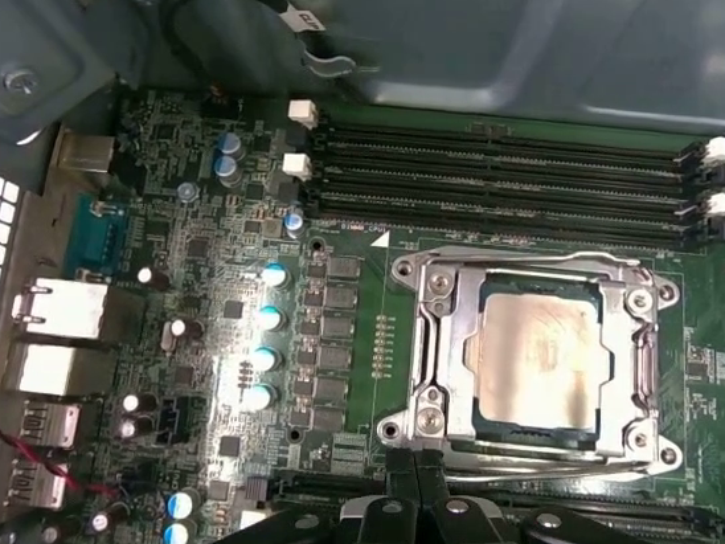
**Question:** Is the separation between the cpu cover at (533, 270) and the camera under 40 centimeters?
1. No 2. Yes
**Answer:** 2

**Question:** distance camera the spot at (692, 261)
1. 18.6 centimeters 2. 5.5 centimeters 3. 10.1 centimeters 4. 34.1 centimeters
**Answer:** 1

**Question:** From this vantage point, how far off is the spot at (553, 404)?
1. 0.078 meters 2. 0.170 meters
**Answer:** 2

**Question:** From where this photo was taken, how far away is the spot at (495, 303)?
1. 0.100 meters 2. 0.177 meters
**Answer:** 2

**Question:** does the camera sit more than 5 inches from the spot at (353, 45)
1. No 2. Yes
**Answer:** 2

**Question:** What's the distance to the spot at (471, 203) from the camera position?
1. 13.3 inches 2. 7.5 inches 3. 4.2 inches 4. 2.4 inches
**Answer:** 2

